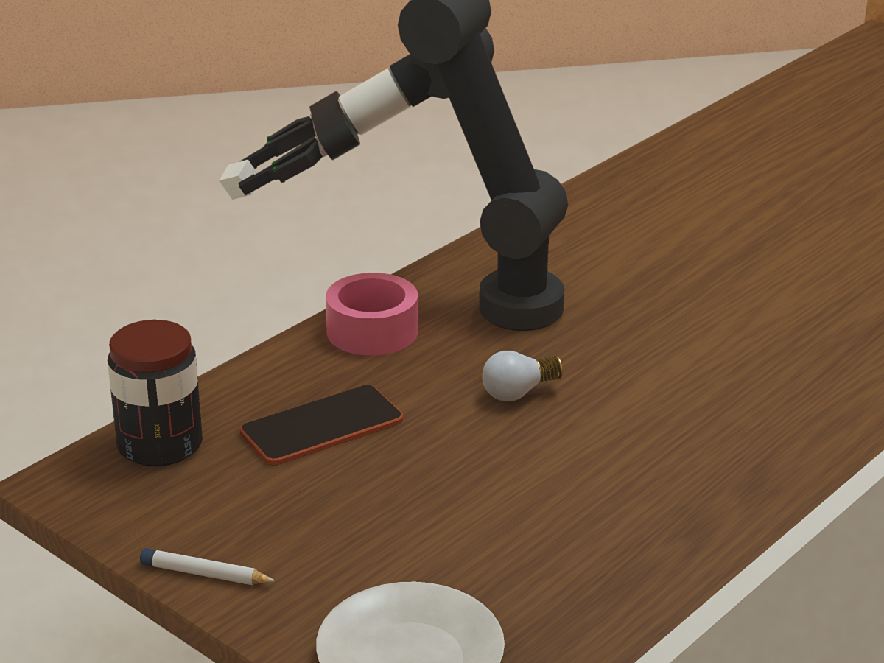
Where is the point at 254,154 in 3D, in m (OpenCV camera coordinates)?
(-0.229, -0.216, 2.123)

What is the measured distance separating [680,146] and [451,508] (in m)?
0.897

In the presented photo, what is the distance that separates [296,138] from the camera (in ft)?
6.943

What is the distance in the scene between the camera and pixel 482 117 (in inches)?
74.49

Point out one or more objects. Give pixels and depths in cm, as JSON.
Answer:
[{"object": "phone", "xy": [320, 424], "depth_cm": 180.6}, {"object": "jar", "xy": [155, 393], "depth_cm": 170.3}]

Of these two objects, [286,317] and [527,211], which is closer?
[527,211]

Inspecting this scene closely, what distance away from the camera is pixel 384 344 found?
1934 millimetres

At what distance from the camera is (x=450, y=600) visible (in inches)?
61.10

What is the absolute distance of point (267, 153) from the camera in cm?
212.1

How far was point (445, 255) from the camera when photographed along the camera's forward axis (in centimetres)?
214.0

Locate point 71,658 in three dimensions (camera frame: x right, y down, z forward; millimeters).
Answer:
(-525, 463, 2463)

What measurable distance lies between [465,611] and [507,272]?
21.15 inches

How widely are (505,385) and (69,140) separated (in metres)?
2.367

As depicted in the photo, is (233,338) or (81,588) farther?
(233,338)

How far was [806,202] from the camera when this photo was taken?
2269 mm

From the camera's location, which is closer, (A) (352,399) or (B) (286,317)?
(A) (352,399)

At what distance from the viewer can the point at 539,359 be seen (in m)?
1.867

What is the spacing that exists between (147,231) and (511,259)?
1757 millimetres
